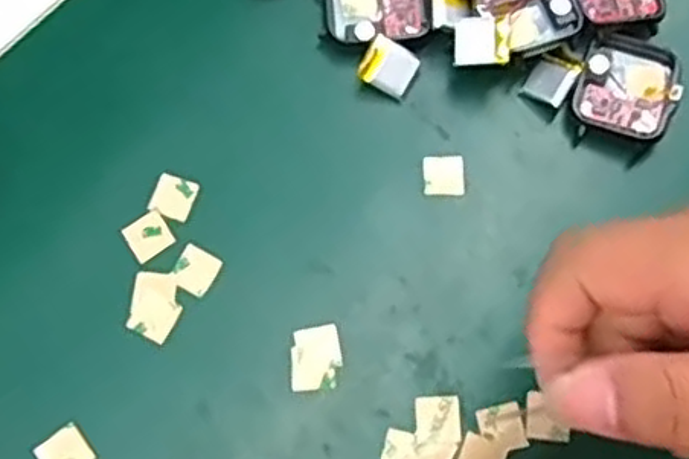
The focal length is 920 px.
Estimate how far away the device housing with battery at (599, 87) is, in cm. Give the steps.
Edge pixels: (527, 78), (682, 95)
Physical span ≈ 6.2 cm
Span in the image = √((682 − 527)² + (95 − 78)²) = 156 px
Distance from the camera = focal length × physical span ÷ span in the image = 920 × 6.2 ÷ 156 = 36.6 cm
